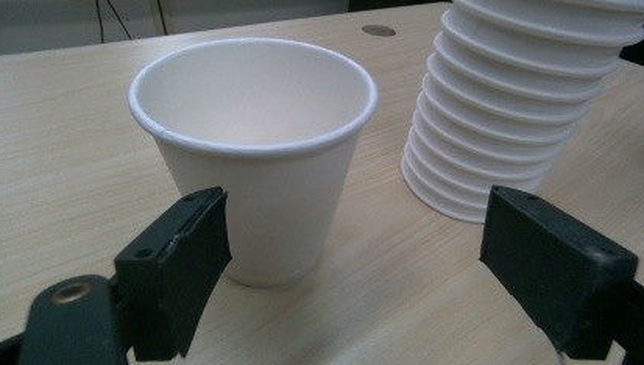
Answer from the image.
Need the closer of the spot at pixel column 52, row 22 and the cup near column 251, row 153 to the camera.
cup near column 251, row 153
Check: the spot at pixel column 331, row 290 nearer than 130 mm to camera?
no
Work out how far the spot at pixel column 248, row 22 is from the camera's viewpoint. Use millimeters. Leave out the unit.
1507
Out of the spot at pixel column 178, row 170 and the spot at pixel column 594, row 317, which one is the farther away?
spot at pixel column 178, row 170
